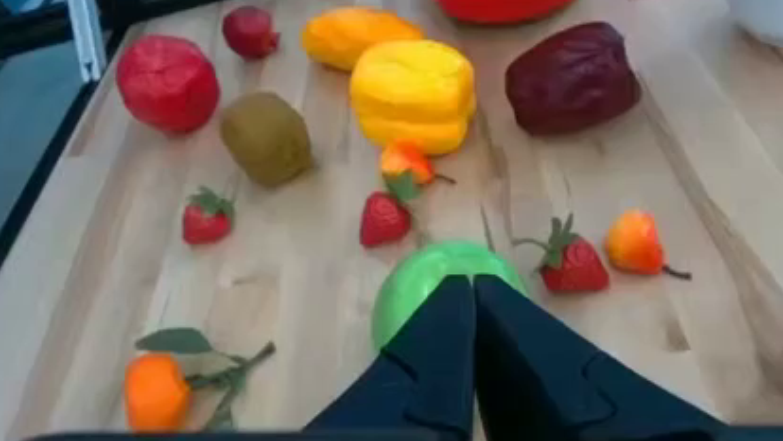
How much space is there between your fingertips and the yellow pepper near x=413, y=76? 0.309 m.
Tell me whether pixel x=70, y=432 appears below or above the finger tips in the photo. Below.
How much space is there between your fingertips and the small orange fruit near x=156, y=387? 0.257 m.
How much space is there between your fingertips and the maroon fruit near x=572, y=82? 0.295 m.
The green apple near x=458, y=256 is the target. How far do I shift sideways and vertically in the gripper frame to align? Right 0.005 m / down 0.067 m.
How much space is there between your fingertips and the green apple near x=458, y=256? 0.176 m.
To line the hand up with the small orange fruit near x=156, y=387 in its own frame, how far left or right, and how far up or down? Left 0.145 m / down 0.139 m.
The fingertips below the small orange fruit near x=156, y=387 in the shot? No.
